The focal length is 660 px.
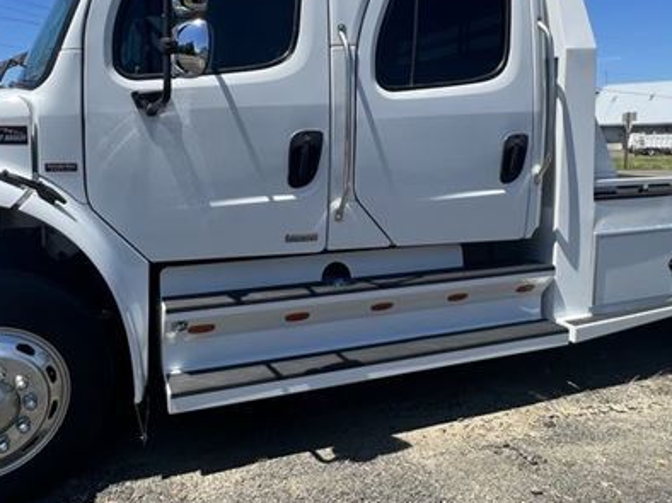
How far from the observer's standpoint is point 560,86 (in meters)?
3.61

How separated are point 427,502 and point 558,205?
1.76m

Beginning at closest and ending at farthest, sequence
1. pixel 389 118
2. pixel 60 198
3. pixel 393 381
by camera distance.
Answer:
pixel 60 198 → pixel 389 118 → pixel 393 381

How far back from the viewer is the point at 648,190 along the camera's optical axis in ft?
13.0

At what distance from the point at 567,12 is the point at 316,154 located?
172cm

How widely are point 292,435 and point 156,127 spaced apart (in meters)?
1.70

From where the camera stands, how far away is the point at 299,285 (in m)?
3.21

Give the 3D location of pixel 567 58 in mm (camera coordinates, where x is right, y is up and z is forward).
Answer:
(1258, 1064, 3566)

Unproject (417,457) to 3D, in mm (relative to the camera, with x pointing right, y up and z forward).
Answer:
(372, -951, 3213)

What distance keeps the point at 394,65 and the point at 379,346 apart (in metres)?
1.39

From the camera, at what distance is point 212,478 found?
302 cm

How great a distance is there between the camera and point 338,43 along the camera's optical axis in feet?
9.88

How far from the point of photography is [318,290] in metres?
3.14

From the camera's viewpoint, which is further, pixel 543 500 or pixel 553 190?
pixel 553 190

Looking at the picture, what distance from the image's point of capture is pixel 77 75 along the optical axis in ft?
8.65

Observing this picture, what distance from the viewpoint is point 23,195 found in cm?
255

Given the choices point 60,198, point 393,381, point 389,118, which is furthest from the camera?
point 393,381

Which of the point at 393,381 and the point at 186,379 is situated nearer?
the point at 186,379

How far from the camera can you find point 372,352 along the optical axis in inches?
128

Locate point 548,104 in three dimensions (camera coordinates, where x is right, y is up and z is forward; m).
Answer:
(1.16, 0.82, 3.62)

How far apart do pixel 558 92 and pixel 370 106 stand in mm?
1185

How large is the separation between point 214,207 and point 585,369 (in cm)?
283

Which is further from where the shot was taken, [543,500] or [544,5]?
[544,5]
